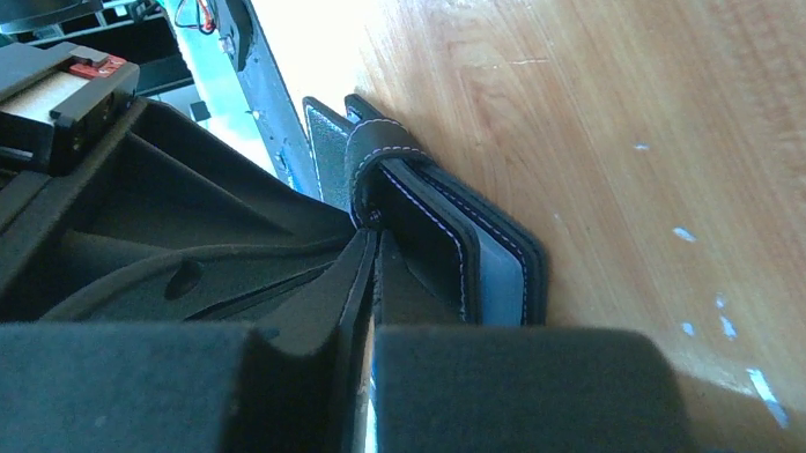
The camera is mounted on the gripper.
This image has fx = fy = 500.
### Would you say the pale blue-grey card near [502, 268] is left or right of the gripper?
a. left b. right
b. right

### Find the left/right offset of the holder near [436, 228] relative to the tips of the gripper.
Right: 1.6 centimetres

